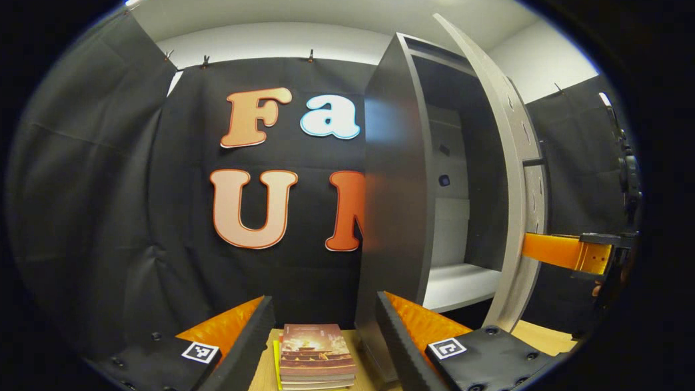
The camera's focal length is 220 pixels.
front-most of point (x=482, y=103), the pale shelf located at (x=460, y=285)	the pale shelf located at (x=460, y=285)
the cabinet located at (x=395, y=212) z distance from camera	39.9 cm
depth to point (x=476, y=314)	46.3 cm
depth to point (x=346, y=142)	74.9 cm
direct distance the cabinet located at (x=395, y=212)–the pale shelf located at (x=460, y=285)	25.4 cm
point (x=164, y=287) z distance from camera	50.6 cm
